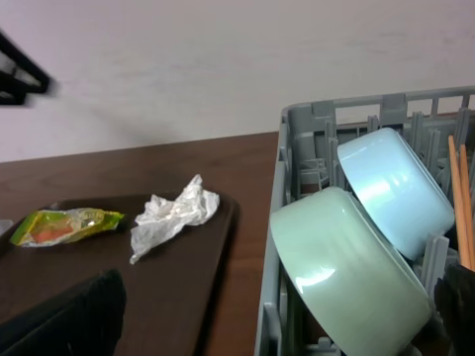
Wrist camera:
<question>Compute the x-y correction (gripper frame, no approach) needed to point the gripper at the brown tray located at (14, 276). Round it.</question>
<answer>The gripper should go 12 inches to the left and 7 inches down.</answer>
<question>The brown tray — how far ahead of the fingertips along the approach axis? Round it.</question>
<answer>About 8 inches, forward only.</answer>
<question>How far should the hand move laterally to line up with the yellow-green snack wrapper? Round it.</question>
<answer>From here, 11 inches to the left.</answer>
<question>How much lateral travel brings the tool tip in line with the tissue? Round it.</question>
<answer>Roughly 5 inches to the left for the tissue.</answer>
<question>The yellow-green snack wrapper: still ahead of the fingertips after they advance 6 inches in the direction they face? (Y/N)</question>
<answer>Y</answer>
